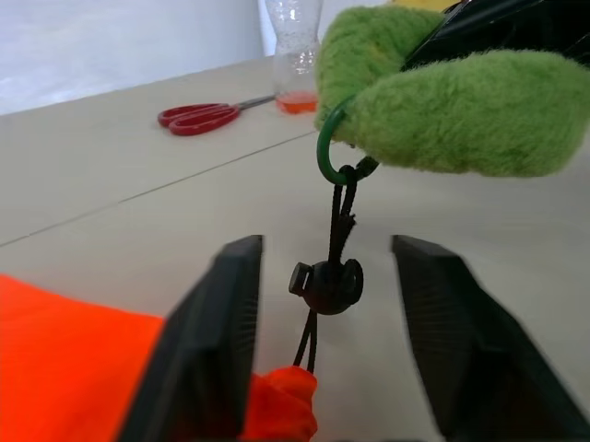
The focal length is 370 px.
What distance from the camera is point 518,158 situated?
0.244 ft

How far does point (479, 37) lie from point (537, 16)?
13 millimetres

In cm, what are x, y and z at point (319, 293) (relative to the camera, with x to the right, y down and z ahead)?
(0.7, 2.1, 10.9)

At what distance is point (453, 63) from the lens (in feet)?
0.251

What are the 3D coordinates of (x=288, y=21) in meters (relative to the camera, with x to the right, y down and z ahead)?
(-0.007, -0.210, 0.378)

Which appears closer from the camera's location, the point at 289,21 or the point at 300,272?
the point at 300,272

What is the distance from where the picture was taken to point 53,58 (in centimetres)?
67.7

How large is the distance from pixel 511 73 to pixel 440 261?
4.1 cm

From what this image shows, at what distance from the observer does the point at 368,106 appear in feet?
0.266

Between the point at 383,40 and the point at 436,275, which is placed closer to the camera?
the point at 436,275

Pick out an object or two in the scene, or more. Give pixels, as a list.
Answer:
- dark cord (337, 208)

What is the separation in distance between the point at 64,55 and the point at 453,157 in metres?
0.827

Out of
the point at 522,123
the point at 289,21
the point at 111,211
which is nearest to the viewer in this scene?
the point at 522,123

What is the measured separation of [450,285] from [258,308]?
0.145 feet

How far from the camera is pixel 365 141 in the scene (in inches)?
3.28

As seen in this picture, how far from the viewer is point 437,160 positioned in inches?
3.10

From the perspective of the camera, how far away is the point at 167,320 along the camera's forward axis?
0.233 feet

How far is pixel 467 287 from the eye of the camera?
76 mm
